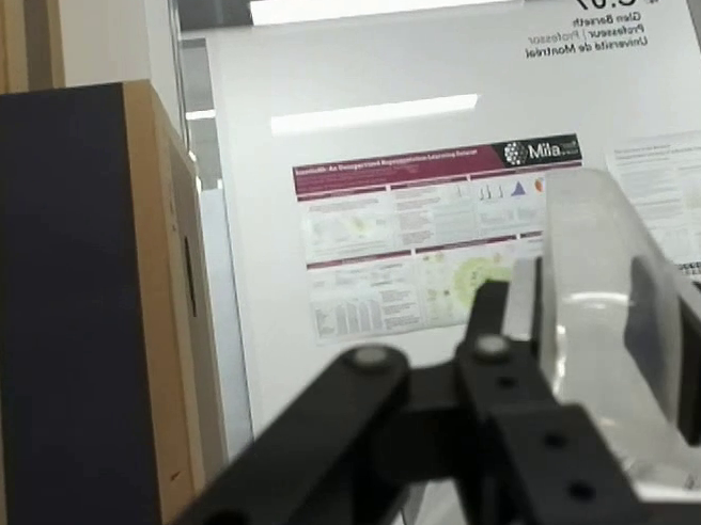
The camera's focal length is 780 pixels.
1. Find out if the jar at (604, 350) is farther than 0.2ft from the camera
yes
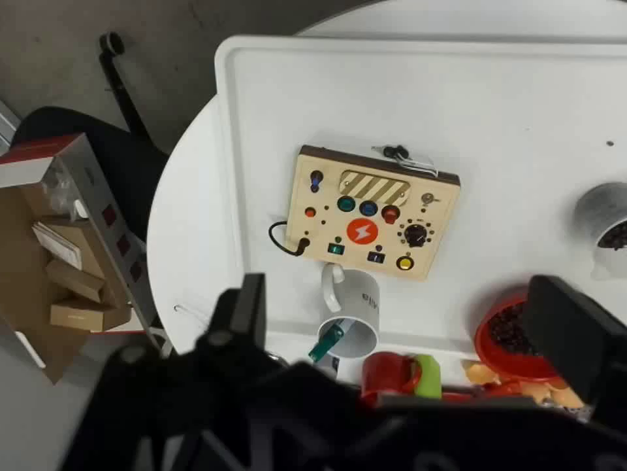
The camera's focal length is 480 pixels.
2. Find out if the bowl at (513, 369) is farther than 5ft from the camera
no
